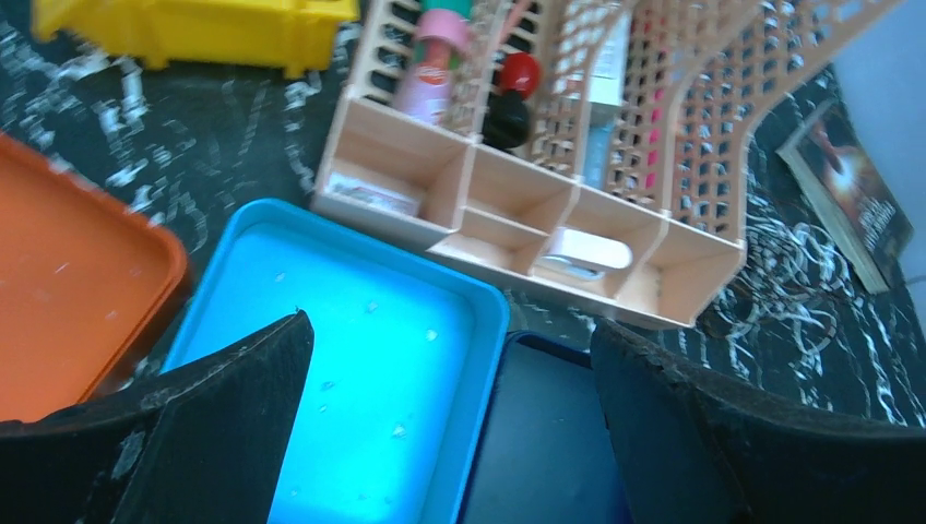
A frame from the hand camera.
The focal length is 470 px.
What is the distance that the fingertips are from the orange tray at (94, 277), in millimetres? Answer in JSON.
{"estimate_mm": 254}
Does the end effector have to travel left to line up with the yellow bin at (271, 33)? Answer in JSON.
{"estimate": true}
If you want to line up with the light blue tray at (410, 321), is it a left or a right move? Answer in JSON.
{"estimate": "left"}
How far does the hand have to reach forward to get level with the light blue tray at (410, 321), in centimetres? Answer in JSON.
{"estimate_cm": 11.2}
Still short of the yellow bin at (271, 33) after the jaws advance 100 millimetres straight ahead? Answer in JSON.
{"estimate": true}
